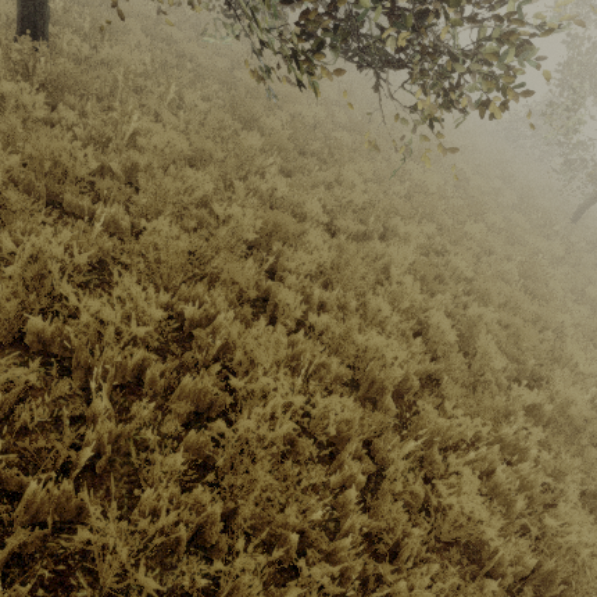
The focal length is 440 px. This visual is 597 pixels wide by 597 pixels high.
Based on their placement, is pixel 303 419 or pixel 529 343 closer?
pixel 303 419

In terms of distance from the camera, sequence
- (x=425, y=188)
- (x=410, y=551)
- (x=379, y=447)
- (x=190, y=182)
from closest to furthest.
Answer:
(x=410, y=551), (x=379, y=447), (x=190, y=182), (x=425, y=188)

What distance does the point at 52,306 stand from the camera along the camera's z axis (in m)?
3.95

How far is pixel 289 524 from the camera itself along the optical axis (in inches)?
118

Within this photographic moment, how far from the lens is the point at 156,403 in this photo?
363cm

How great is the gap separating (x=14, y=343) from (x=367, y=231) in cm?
533

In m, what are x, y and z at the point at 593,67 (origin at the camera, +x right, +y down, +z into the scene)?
(8.99, -7.02, 12.61)

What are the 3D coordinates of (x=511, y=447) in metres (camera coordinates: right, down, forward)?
(2.36, 1.64, 4.72)

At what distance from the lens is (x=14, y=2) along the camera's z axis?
799cm

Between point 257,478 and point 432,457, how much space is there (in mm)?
1992

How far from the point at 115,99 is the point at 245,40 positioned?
25.6 feet

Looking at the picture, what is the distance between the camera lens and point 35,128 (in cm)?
504

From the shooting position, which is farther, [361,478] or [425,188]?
[425,188]

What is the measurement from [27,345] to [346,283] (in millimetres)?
3355

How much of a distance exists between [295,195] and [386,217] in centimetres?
169

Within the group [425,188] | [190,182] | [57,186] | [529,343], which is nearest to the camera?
[57,186]

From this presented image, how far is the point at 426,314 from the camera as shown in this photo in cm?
550

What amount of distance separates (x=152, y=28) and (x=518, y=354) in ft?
32.6

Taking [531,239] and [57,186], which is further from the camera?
[531,239]

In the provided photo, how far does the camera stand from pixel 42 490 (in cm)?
260

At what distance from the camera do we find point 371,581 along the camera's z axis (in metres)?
2.87

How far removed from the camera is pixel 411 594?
106 inches

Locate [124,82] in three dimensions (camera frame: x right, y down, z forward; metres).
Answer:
(-2.60, -3.28, 6.96)
